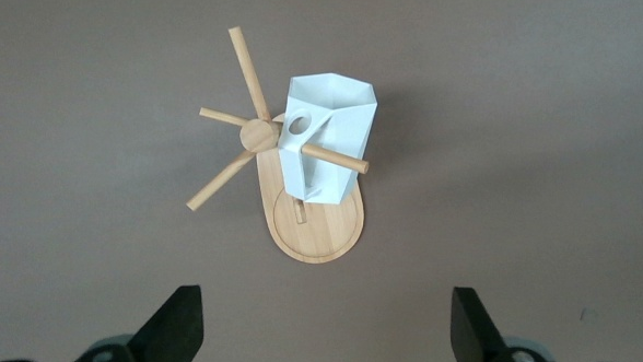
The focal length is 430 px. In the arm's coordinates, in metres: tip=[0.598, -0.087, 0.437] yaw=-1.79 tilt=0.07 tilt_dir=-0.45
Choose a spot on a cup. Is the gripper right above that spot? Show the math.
Cup: at (325, 141)
Going straight down, the gripper lands at: (341, 190)
Offset right in the image ≈ -0.009 m
Offset up in the image ≈ 0.068 m
Image right, in the arm's axes = (cos(yaw), sin(yaw)) = (cos(-1.79), sin(-1.79)) = (-0.217, -0.976)
Image up, in the arm's axes = (-sin(yaw), cos(yaw)) = (0.976, -0.217)
Move = offset right × image right + offset up × image up = -0.009 × (-0.217, -0.976) + 0.068 × (0.976, -0.217) = (0.068, -0.006) m
Goal = tip + move = (0.598, -0.087) + (0.068, -0.006) = (0.666, -0.093) m
Distance to move = √(0.068² + (-0.006)²) = 0.068 m
Lined up (within 0.02 m)? 0.068 ≥ 0.02, so no
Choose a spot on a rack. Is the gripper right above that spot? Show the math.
Rack: at (318, 228)
Going straight down, the gripper lands at: (341, 190)
Offset right in the image ≈ -0.034 m
Offset up in the image ≈ -0.052 m
Image right, in the arm's axes = (cos(yaw), sin(yaw)) = (cos(-1.79), sin(-1.79)) = (-0.217, -0.976)
Image up, in the arm's axes = (-sin(yaw), cos(yaw)) = (0.976, -0.217)
Move = offset right × image right + offset up × image up = -0.034 × (-0.217, -0.976) + (-0.052) × (0.976, -0.217) = (-0.043, 0.044) m
Goal = tip + move = (0.598, -0.087) + (-0.043, 0.044) = (0.555, -0.043) m
Distance to move = √((-0.043)² + 0.044²) = 0.062 m
Lined up (within 0.02 m)? 0.062 ≥ 0.02, so no
